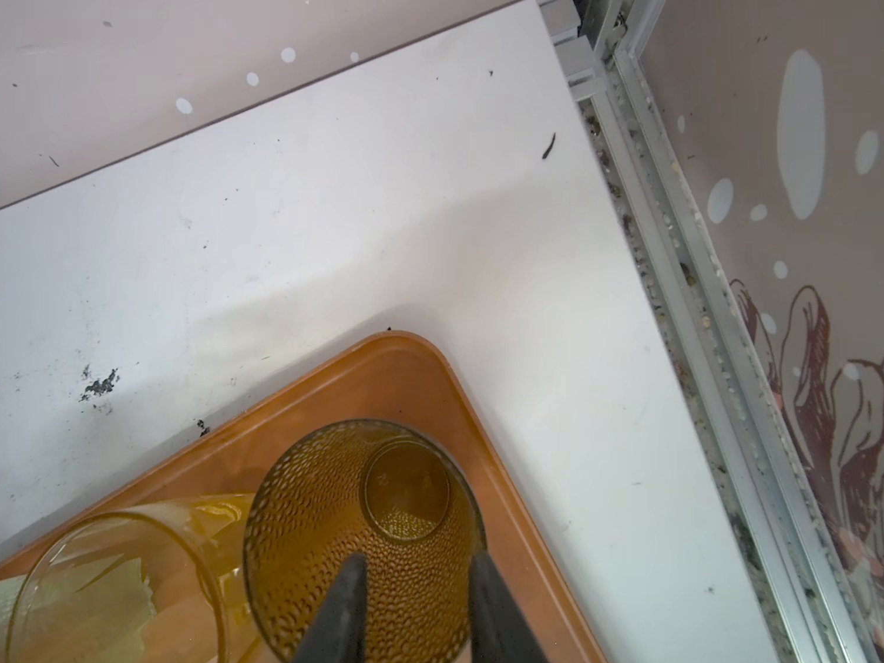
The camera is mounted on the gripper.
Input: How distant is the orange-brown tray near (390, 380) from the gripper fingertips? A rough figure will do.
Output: 5 in, roughly.
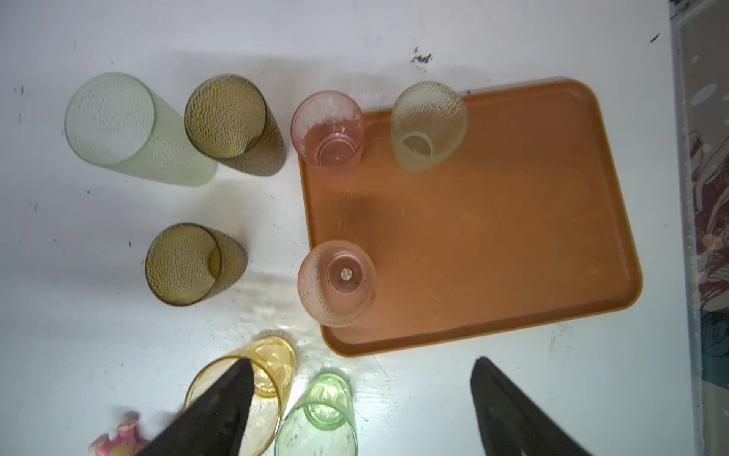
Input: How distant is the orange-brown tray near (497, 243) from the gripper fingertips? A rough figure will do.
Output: 11 in, roughly.
